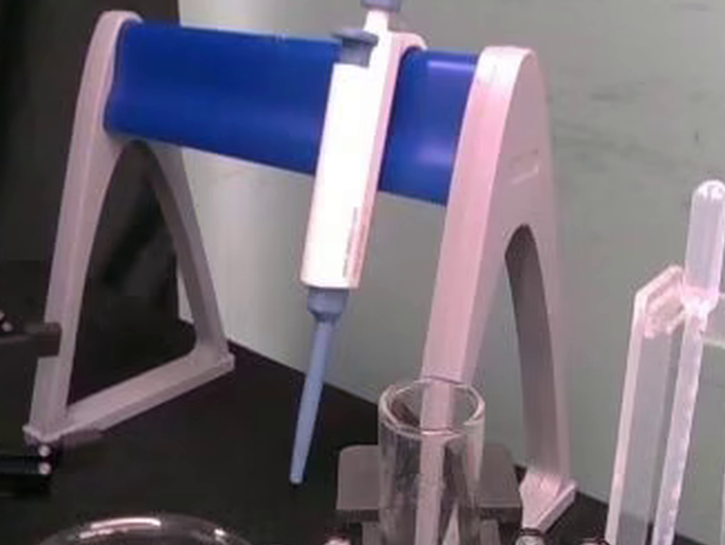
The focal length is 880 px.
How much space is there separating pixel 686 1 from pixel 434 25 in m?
0.254

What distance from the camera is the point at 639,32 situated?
73.5 cm

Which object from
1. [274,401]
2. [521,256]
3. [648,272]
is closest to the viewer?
[521,256]

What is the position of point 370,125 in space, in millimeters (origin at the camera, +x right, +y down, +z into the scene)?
(4, -66, 391)

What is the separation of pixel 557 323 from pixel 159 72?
10.63 inches

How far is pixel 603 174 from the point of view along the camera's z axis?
800mm

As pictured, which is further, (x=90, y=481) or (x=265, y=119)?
(x=90, y=481)

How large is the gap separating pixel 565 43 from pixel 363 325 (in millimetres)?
439

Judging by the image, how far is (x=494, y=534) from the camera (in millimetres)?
145

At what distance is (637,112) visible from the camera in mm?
760

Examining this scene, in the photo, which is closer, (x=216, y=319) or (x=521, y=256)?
(x=521, y=256)

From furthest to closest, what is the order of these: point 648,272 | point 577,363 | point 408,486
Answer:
point 577,363
point 648,272
point 408,486

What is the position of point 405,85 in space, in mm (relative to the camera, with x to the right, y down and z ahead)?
(20, -87, 403)

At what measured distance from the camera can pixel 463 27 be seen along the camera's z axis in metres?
0.845

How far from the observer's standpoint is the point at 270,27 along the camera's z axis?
1.012 metres

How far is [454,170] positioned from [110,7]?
64.2 cm

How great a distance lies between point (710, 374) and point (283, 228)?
55.1 cm

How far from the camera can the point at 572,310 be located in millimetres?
871

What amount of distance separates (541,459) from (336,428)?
0.157m

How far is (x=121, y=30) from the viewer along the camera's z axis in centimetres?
53.0

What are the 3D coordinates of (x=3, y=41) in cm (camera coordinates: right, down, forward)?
(-35.2, -22.7, 83.7)

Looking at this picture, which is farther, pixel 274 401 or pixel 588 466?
pixel 588 466

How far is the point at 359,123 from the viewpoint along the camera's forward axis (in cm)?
39.0
